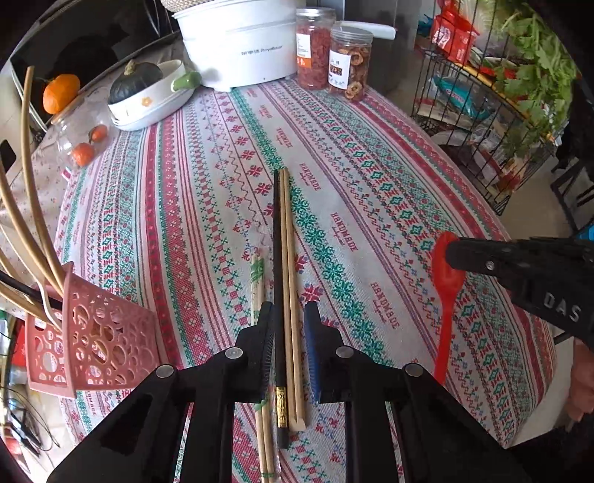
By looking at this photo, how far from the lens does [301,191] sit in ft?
0.70

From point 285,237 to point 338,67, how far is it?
258 mm

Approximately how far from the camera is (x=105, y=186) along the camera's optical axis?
244 mm

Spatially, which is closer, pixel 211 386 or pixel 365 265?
pixel 211 386

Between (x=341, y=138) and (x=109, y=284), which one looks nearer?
(x=109, y=284)

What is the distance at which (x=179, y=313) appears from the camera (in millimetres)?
171

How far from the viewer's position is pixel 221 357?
0.246 ft

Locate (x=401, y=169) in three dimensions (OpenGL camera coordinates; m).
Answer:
(0.125, 0.092, -0.223)

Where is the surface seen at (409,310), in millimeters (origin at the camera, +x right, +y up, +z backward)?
(95, -48, -160)

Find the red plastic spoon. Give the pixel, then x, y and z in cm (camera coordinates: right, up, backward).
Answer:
(446,294), at (9.5, -2.6, -11.4)

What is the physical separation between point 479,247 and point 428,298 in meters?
0.08

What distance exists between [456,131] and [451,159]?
0.221 feet

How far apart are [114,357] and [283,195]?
0.19m

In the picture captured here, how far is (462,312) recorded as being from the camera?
150mm

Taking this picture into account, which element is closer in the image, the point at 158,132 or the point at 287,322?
the point at 287,322

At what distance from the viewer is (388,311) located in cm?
16.2

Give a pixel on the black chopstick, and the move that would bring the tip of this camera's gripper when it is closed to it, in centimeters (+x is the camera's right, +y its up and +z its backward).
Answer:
(277, 260), offset (-1.0, 2.7, -5.2)

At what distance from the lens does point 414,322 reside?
0.16 m

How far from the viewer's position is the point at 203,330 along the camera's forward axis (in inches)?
6.46
